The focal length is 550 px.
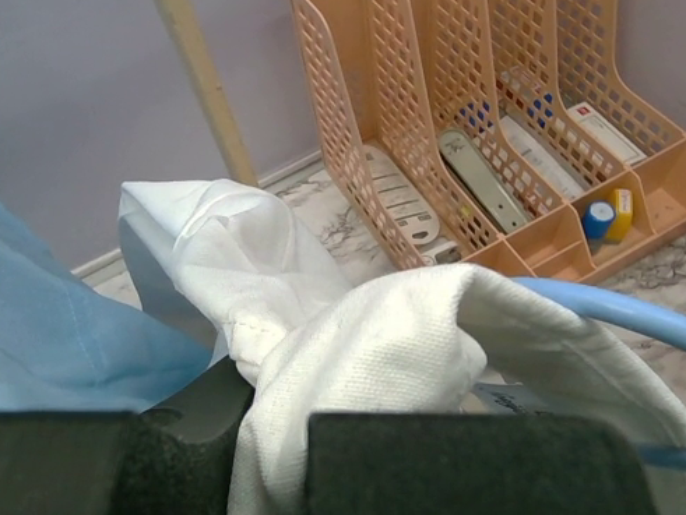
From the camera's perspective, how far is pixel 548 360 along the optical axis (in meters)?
0.106

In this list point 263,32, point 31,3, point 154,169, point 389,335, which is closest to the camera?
point 389,335

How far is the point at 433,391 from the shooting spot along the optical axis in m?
0.077

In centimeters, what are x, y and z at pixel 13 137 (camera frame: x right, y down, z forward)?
(-32.6, -11.9, 52.3)

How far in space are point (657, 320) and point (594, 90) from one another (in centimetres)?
67.1

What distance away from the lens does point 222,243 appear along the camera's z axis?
0.135 meters

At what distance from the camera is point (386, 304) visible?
0.082 meters

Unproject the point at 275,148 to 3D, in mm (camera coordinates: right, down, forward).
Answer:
(-89, -144, 721)

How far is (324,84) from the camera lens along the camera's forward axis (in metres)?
0.560

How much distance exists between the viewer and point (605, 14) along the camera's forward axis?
0.605 meters

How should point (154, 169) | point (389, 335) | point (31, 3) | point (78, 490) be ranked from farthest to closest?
point (154, 169)
point (31, 3)
point (389, 335)
point (78, 490)

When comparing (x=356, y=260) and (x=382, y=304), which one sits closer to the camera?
(x=382, y=304)

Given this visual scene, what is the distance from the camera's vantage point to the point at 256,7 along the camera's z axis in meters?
0.556

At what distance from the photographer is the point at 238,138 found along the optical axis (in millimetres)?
351

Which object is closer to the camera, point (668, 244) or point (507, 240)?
point (507, 240)

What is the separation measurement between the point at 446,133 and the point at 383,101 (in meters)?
0.085

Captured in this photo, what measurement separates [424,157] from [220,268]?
52.7 cm

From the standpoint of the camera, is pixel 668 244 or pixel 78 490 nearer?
pixel 78 490

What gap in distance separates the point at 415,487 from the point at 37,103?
1.934 ft

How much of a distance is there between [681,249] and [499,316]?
0.630 meters

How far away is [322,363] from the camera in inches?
3.15

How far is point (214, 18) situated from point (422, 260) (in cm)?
32.3

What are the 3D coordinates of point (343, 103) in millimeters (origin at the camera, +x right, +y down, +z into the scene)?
(0, -152, 541)
